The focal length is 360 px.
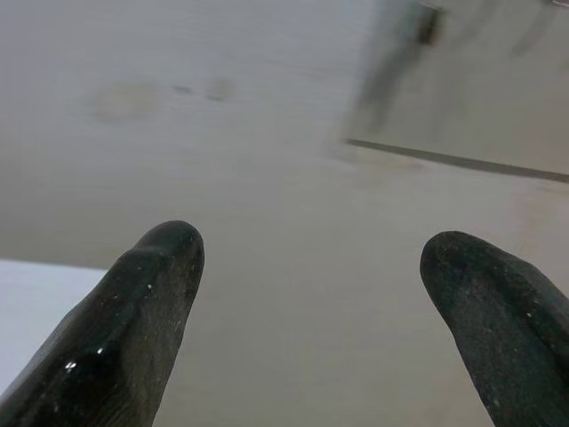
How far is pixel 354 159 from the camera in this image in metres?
0.405

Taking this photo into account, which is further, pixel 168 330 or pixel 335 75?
pixel 335 75

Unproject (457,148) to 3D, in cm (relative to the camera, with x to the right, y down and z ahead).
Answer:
(18.9, -7.2, 40.2)

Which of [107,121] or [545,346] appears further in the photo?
[107,121]

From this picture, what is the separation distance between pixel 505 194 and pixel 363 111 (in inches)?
8.11

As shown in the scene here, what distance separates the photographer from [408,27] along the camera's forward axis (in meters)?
0.345

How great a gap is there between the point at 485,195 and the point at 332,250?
194mm

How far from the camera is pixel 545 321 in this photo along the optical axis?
62 millimetres

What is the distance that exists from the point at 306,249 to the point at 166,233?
1.221ft

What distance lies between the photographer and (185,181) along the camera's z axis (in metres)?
0.414

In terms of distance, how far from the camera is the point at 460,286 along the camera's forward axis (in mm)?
86

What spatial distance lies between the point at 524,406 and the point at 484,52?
1.247 feet

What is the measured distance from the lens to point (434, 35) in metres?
0.348

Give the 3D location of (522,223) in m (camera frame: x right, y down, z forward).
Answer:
(0.293, 0.014, 0.450)

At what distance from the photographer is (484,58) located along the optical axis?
35.7 cm

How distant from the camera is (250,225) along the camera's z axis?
0.438 meters

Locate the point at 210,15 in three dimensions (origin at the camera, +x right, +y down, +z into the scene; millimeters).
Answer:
(-74, -187, 343)

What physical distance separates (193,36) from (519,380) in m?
0.374

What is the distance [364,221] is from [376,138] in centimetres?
10.3

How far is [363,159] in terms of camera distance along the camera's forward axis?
406 millimetres
